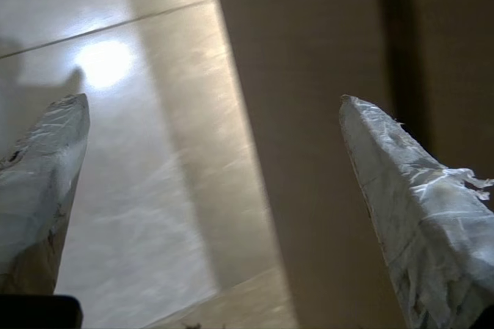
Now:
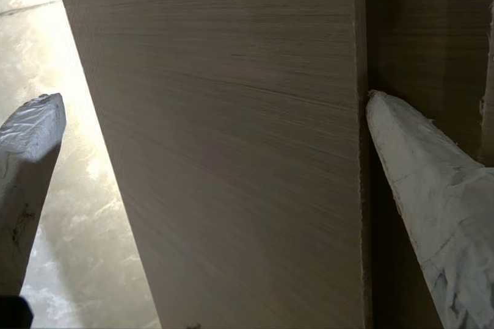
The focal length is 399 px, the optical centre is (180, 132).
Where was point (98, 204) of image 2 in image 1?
[224, 161]
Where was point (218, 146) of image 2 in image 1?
[312, 42]
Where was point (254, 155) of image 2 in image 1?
[331, 37]
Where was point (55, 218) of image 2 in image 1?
[194, 168]
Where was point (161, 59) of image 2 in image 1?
[280, 1]
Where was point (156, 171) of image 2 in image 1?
[275, 84]
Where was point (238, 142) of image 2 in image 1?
[323, 34]
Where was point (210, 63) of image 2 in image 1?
out of view
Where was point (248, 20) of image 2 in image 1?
out of view
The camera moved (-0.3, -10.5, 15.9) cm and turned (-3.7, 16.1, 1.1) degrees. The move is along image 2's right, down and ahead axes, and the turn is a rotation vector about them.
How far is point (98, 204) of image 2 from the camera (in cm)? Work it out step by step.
Same point in image 1: (224, 161)
Lens distortion: small
Without the rotation = (224, 161) rotated by (3.7, -16.1, -1.1) degrees = (111, 135)
Disparity in y = 135 − 204 = -69 px
Pixels from centre = 135 − 132 = 3 px
Depth = (focal length × move down − pixels from centre × move ahead) ÷ disparity = (399 × (-10.5) − 3 × 15.9) ÷ (-69) = (-4189.5 − 47.7) ÷ (-69) = -4237.2 ÷ (-69) = 61.4 cm
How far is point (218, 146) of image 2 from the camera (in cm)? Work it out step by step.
Same point in image 1: (312, 42)
Lens distortion: small
Without the rotation = (312, 42) rotated by (3.7, -16.1, -1.1) degrees = (195, 18)
Disparity in y = 18 − 146 = -128 px
Pixels from centre = 18 − 132 = -114 px
Depth = (focal length × move down − pixels from centre × move ahead) ÷ disparity = (399 × (-10.5) − (-114) × 15.9) ÷ (-128) = (-4189.5 − (-1812.6)) ÷ (-128) = -2376.9 ÷ (-128) = 18.6 cm
